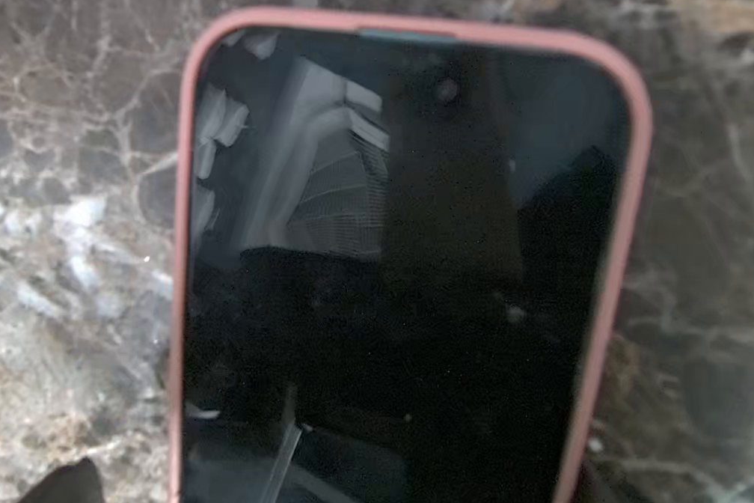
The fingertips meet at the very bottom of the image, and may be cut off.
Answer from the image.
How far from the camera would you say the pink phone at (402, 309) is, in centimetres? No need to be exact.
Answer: 9 cm, roughly.
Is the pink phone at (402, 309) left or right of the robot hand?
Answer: Looks like right.
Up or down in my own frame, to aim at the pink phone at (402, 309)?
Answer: It's up.
